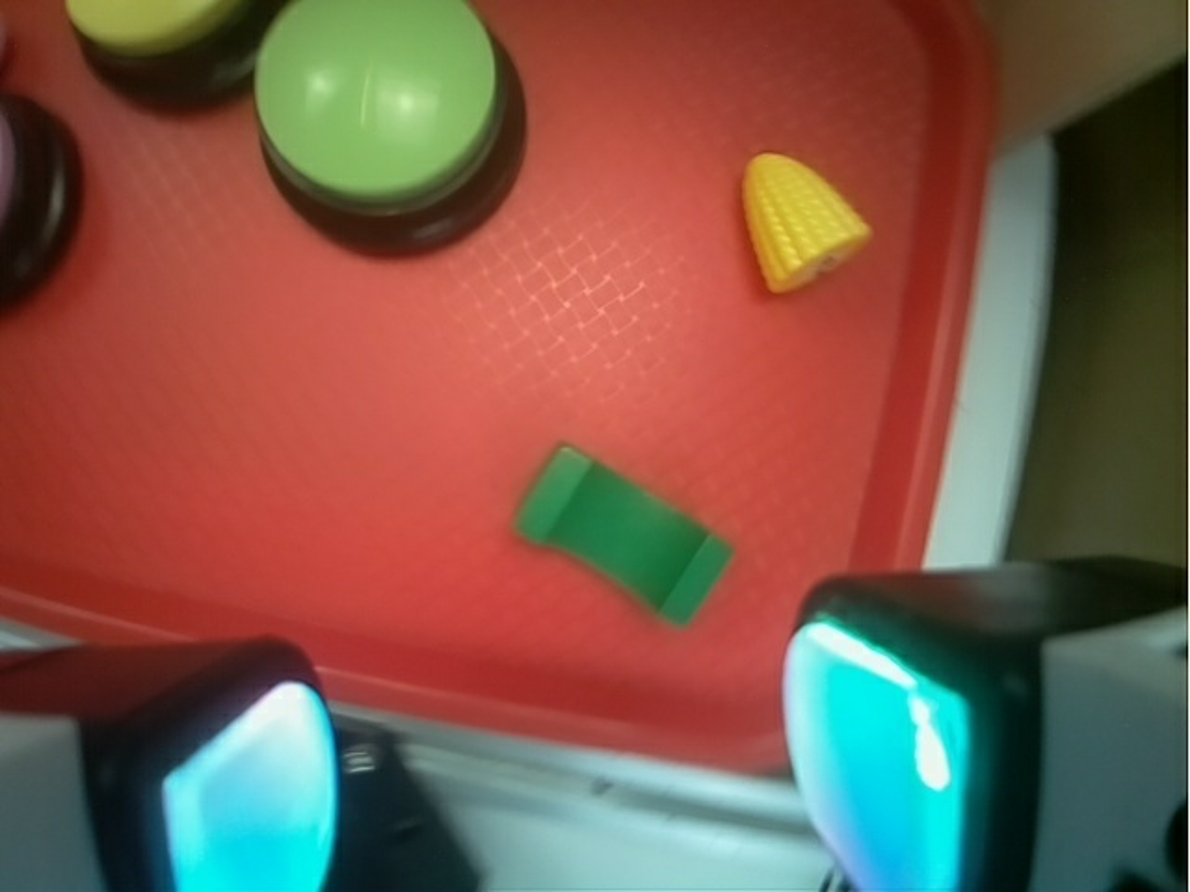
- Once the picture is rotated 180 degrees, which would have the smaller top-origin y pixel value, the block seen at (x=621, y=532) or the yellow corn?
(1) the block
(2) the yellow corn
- 1
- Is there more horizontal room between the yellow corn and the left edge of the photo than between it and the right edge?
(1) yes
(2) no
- 1
